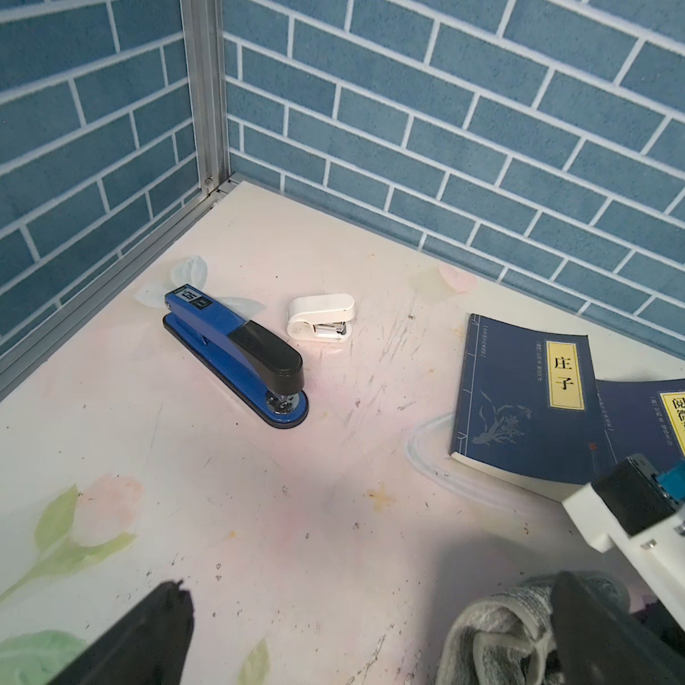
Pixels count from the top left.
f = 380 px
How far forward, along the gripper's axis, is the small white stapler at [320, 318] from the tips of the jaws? 0.279 meters ahead.
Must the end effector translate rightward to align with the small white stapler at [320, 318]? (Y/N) N.
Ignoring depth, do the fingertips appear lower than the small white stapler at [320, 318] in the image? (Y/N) Y.
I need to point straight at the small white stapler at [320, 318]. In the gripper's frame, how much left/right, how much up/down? It's 0.047 meters left and 0.038 meters down.
